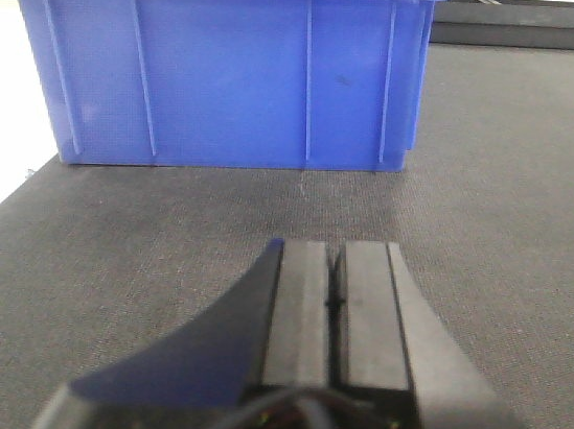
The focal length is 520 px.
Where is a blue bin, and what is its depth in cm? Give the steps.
Position in the image: (231, 54)
Edge pixels: (32, 49), (426, 57)
Apparent size = √((426 - 32)² + (57 - 49)²) = 394 px
True size ≈ 31.4 cm
Depth = focal length × true size / apparent size = 520 × 31.4 / 394 = 41.4 cm
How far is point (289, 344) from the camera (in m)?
0.075
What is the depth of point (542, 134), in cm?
59.0
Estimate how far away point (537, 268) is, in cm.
35.0
